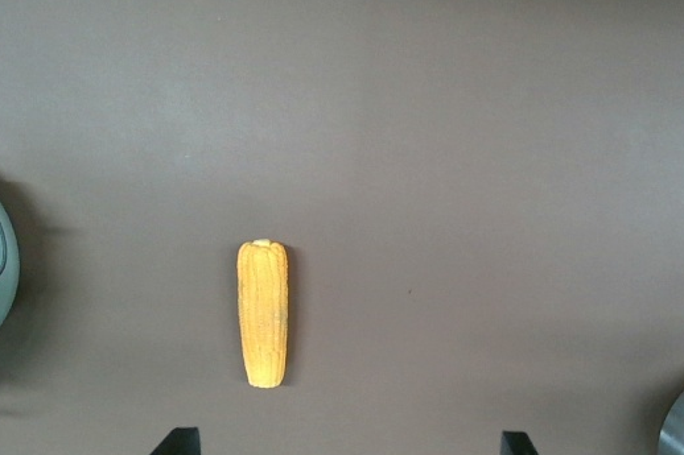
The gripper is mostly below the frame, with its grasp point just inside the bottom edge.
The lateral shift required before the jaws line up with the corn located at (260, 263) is 0.114 m to the left.
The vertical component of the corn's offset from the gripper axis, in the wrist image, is 0.014 m up.
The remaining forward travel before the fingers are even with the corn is 0.354 m.
